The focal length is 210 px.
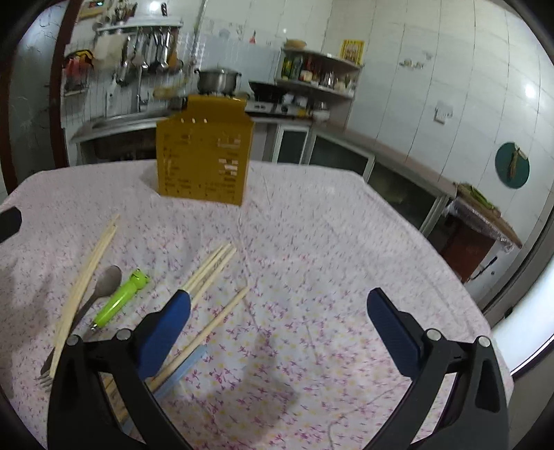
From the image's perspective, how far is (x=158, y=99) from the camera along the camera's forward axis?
1088mm

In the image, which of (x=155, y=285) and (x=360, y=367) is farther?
(x=155, y=285)

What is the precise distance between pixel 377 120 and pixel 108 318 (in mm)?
2065

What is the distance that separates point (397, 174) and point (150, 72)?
66.64 inches

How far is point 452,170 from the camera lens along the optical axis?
4.007 feet

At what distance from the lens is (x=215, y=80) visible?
3.299ft

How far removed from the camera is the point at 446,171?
1.261 m

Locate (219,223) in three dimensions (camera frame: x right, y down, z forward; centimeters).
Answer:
(-8.4, -0.6, 29.8)

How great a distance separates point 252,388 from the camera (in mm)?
134

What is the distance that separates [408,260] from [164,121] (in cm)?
44.7

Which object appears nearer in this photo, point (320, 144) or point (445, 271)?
point (445, 271)

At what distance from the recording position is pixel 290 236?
30.2 cm

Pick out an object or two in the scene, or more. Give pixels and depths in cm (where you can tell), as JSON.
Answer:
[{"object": "spoon", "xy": [104, 281], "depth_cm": 17.2}, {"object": "single chopstick", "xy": [207, 332], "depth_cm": 16.8}, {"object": "green-handled utensil", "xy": [121, 299], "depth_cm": 16.0}, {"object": "fork", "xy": [46, 373]}]

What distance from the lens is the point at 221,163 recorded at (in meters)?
0.307

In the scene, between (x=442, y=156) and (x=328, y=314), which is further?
(x=442, y=156)

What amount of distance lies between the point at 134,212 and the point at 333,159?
141.1cm

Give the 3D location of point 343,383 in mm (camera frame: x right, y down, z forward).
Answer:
(59, 138, 146)

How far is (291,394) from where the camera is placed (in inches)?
5.29
